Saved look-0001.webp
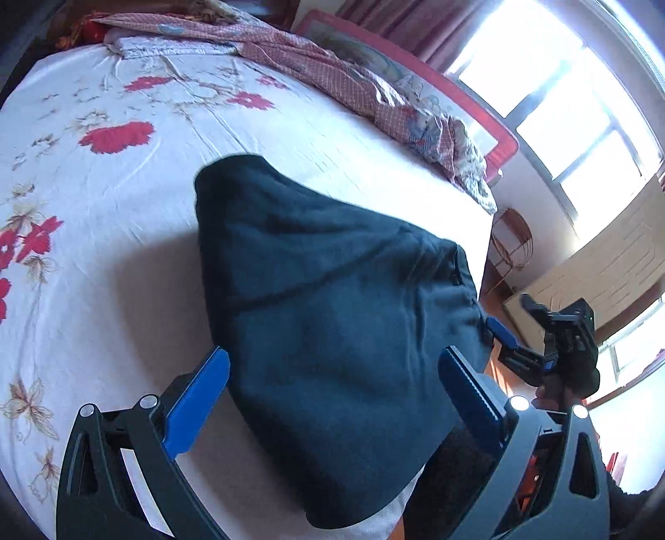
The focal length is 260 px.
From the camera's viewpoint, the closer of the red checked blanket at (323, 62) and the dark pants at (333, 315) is the dark pants.
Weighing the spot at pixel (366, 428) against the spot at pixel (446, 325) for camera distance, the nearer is the spot at pixel (366, 428).
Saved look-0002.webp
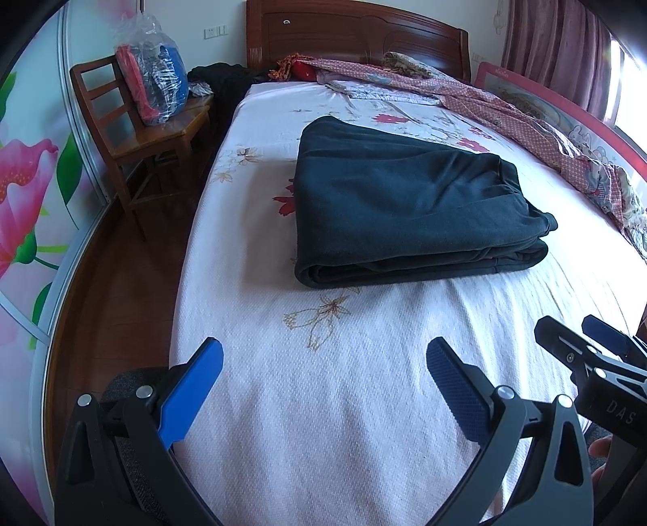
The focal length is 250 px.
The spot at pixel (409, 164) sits 271 mm from the camera.
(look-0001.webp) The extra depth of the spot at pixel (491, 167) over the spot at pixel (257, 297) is 999 mm.
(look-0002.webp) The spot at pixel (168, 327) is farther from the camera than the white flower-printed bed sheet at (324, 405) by 576 mm.
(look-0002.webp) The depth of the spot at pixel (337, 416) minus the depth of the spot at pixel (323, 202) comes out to -64 mm.
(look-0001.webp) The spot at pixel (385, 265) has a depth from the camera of 237 mm.
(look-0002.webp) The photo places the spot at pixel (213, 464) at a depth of 117 mm.
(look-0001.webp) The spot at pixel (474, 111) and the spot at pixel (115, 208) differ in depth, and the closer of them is the spot at pixel (115, 208).
